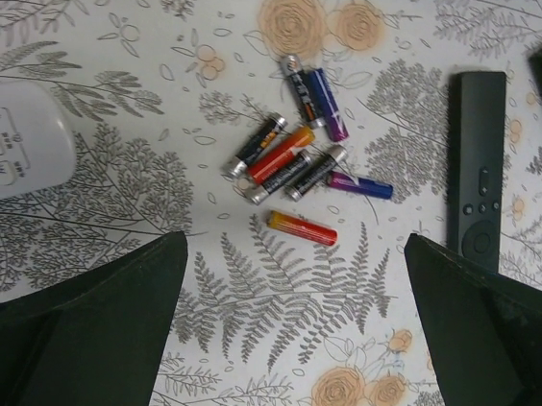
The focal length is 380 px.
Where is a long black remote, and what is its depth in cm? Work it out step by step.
Pixel: (477, 99)
Edge pixels: (448, 170), (501, 172)
Size in the image = sqrt((501 - 448)^2 + (172 - 170)^2) = 53 px
Physical size ≈ 3.7 cm
Depth = focal length * physical size / size in the image = 380 * 3.7 / 53 = 26.5 cm
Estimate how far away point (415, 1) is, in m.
0.230
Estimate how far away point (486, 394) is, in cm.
8.7
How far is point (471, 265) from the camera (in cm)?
10.9
